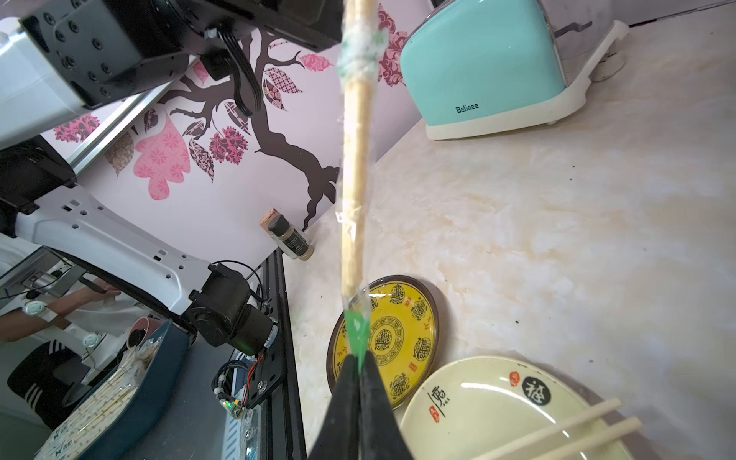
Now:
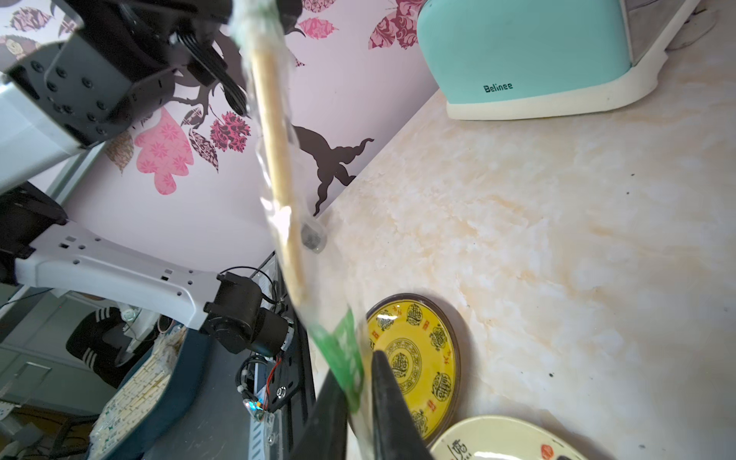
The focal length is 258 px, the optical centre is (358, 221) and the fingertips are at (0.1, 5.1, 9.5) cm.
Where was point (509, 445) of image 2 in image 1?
[483, 379]
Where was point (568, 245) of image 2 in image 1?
[527, 221]
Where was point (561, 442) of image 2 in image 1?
[527, 365]
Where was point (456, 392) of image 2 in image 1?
[435, 351]
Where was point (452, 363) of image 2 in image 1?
[431, 328]
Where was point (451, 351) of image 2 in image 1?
[431, 317]
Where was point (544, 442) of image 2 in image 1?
[512, 370]
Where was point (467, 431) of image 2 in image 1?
[446, 375]
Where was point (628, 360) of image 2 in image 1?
[577, 299]
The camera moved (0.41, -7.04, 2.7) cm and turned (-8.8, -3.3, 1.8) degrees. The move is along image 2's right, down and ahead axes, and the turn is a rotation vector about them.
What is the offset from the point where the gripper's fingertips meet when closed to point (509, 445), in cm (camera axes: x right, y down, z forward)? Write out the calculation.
In image 1: (483, 379)
Lens distortion: small
Without the rotation = (483, 379) rotated by (8.8, 3.3, -1.8) degrees = (496, 329)
Parallax in y = 329 − 445 = -116 px
Pixels from centre = 329 − 221 = 108 px
Depth = (focal length × move down − pixels from centre × move ahead) / parallax = (258 × (-7.04) − 108 × 2.7) / (-116) = (-1816.32 − 291.6) / (-116) = -2107.92 / (-116) = 18.2 cm
Right of the camera ≈ 10.7 cm
Down from the camera ≈ 14.8 cm
From the fingertips = (right, down, depth) − fingertips = (10.7, 14.8, 18.2) − (0.1, 5.1, 9.5) = (10.6, 9.7, 8.7) cm
Between the fingers? no
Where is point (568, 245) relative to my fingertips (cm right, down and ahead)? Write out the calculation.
In image 1: (527, 221)
Lens distortion: small
Without the rotation = (527, 221) rotated by (8.8, 3.3, -1.8) degrees = (551, 174)
Parallax in y = 174 − 245 = -71 px
Pixels from centre = 174 − 221 = -47 px
Depth = (focal length × move down − pixels from centre × move ahead) / parallax = (258 × (-7.04) − (-47) × 2.7) / (-71) = (-1816.32 − (-126.9)) / (-71) = -1689.42 / (-71) = 23.8 cm
Right of the camera = (x − centre x) × depth / focal length = (568 − 358) × 23.8 / 258 = 19.4 cm
Down from the camera = (y − centre y) × depth / focal length = (245 − 221) × 23.8 / 258 = 2.2 cm
From the fingertips = (right, down, depth) − fingertips = (19.4, 2.2, 23.8) − (0.1, 5.1, 9.5) = (19.3, -2.9, 14.3) cm
Between the fingers? no
